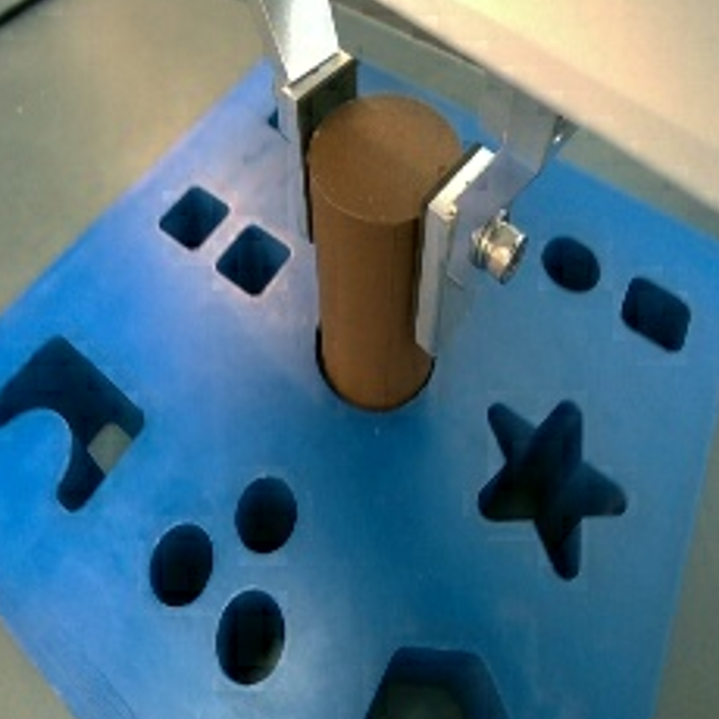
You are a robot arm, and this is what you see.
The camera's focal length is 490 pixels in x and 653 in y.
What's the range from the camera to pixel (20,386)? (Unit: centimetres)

Around 16.9 centimetres.

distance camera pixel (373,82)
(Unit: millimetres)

Depth: 235 millimetres.

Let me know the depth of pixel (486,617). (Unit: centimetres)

Around 13.3 centimetres.

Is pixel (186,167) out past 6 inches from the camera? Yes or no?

Yes

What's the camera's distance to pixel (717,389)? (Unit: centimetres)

16.6 centimetres, roughly.

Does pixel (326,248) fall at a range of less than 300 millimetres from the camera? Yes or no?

Yes

